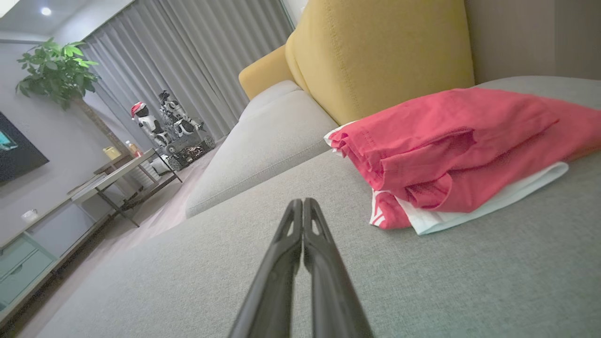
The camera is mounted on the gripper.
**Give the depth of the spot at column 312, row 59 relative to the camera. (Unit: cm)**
approx. 73.2 cm

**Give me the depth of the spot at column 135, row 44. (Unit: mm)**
approx. 3122 mm

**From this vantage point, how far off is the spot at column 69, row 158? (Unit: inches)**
approx. 99.3 in

